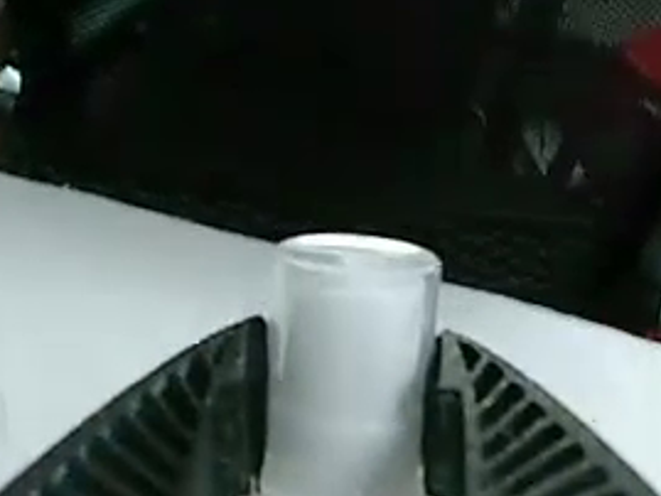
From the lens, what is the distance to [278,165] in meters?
0.69

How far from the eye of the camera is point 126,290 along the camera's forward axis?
51.7 centimetres

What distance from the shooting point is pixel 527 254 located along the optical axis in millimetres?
683

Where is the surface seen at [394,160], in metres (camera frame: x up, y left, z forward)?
(0.053, -0.039, 0.669)

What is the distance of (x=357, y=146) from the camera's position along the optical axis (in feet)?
2.20

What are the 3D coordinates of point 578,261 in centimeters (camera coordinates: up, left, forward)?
(-0.8, -15.1, 67.7)

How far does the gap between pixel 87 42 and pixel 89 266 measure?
0.21 m

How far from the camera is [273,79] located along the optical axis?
0.66 m

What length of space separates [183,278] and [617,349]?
0.21m

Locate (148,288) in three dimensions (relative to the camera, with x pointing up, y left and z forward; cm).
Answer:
(-1.9, 8.4, 52.1)

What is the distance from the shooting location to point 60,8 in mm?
675

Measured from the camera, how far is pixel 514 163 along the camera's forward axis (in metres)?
0.65

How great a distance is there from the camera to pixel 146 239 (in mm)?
549

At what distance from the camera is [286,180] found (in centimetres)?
70.0
